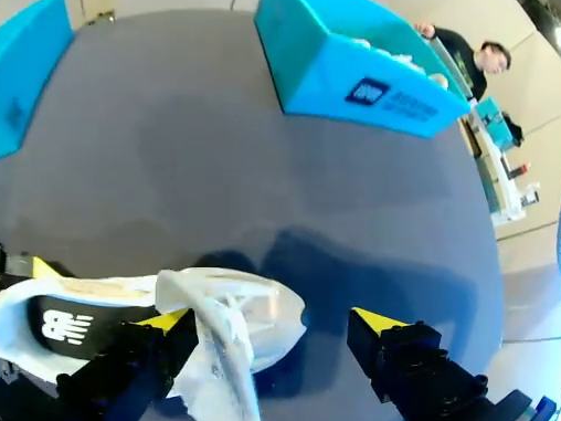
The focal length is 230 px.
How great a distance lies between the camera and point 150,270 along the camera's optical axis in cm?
19.9

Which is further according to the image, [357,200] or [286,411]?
[357,200]

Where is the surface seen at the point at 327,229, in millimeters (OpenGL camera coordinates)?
(57, -22, -278)

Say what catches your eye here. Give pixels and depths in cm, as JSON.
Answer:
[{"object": "shoe", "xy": [124, 306], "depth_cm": 17.5}]

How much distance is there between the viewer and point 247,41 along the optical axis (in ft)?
1.116

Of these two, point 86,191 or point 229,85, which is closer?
point 86,191

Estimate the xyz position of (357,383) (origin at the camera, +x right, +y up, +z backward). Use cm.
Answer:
(10.4, -22.5, -23.1)

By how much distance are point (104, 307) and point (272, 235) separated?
0.652 ft

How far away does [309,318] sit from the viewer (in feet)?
0.783

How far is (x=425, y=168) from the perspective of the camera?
1.313ft

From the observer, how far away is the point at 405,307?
289 millimetres

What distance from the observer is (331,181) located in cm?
30.1

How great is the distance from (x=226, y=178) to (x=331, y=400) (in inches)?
11.89

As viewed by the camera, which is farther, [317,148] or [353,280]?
[317,148]

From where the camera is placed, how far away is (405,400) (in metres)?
0.049

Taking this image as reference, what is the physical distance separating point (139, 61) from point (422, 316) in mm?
606

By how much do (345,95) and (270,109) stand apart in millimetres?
106

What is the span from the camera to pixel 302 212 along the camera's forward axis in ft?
0.895
